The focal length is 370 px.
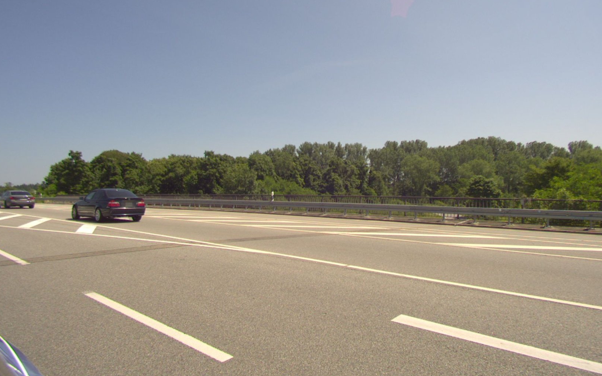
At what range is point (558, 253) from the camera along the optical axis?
7.92 metres

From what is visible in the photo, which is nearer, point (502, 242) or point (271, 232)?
point (502, 242)

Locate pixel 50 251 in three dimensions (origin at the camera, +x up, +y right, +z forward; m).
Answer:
(-1.39, -5.67, 8.59)

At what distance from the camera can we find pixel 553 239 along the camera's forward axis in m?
10.8

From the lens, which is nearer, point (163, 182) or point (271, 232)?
point (271, 232)

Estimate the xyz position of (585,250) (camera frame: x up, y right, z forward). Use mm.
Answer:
(-1399, 6499, 8343)

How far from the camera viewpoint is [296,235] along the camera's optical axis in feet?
37.8

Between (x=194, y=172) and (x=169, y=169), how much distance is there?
16.8 feet

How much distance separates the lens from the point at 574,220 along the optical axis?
47.1ft

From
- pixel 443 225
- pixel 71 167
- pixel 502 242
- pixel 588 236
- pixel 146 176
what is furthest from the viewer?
pixel 146 176

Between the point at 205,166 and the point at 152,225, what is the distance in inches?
2013

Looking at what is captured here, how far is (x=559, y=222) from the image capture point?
14.6 metres

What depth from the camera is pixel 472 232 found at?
13.0m

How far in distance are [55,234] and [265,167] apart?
58.6 m

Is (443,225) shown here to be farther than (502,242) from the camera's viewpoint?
Yes

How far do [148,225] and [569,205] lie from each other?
55.1ft

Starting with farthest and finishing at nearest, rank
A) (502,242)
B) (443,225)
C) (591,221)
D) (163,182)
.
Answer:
(163,182) > (443,225) > (591,221) > (502,242)

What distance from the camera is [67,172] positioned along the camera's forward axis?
65432mm

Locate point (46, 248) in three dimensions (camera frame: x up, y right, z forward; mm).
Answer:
(-1430, -6254, 9321)

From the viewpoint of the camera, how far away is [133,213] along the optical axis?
14265 millimetres

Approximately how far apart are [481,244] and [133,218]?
12.0 meters

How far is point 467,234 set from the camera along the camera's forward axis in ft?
39.4

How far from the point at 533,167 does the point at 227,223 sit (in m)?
29.9
